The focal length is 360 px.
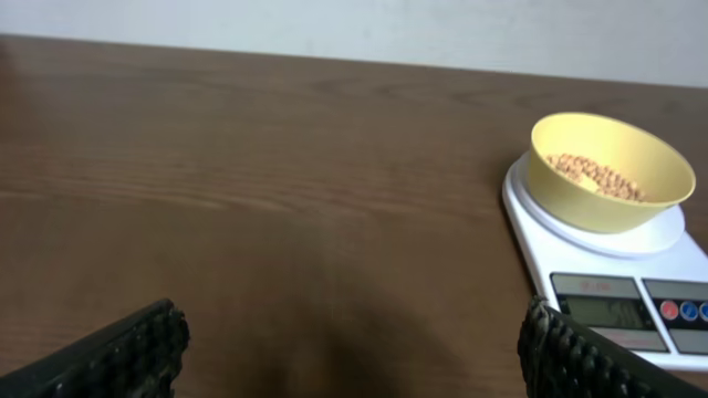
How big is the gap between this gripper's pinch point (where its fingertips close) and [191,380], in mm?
174

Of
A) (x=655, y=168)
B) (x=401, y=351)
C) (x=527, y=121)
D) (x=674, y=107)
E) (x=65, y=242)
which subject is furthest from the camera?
(x=674, y=107)

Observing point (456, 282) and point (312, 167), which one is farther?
point (312, 167)

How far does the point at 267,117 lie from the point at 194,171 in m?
0.121

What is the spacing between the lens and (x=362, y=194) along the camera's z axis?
0.350 meters

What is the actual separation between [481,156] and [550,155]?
84 mm

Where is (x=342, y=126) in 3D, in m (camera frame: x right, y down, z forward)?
(-0.018, -0.088, 0.434)

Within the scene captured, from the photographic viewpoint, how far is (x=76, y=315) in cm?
23.8

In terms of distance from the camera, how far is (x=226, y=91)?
1.556 ft

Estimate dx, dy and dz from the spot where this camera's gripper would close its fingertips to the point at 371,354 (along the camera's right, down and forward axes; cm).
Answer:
(1.0, 6.9, 14.1)

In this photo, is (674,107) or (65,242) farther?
(674,107)

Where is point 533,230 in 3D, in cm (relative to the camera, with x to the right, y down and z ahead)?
(14.7, 2.6, 29.9)

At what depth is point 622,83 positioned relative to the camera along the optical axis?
0.612 metres

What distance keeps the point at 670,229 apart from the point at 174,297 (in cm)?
39.7

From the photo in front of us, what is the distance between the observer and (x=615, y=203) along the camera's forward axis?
25.3 cm

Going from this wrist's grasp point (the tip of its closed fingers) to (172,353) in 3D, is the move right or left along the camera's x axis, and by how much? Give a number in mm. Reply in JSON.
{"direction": "left", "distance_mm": 48}

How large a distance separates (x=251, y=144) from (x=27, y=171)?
205 millimetres

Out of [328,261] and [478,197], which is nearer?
[328,261]

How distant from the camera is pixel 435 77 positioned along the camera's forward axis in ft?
1.834

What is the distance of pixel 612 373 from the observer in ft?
0.218

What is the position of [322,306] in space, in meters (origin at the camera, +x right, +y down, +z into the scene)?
(-0.025, 0.078, 0.259)

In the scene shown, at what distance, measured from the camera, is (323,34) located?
56.2 centimetres

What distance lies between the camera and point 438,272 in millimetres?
289

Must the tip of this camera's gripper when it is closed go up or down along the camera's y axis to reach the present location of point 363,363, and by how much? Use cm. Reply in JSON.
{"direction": "down", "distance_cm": 7.2}

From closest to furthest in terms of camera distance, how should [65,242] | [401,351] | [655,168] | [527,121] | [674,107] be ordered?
1. [401,351]
2. [65,242]
3. [655,168]
4. [527,121]
5. [674,107]

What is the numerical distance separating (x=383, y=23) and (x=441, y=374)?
1.637 ft

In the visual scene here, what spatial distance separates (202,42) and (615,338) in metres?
0.636
